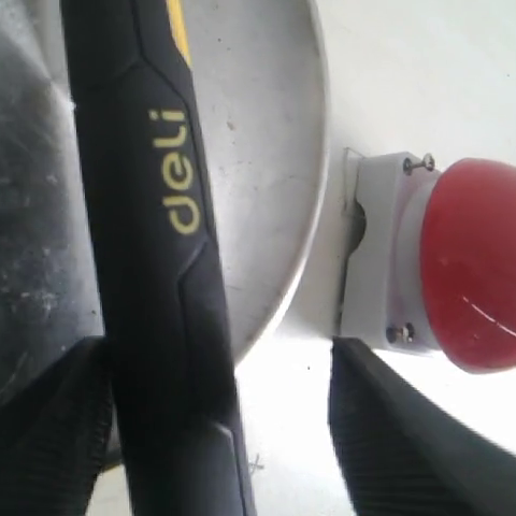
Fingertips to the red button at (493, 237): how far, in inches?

Roughly 5.1 in.

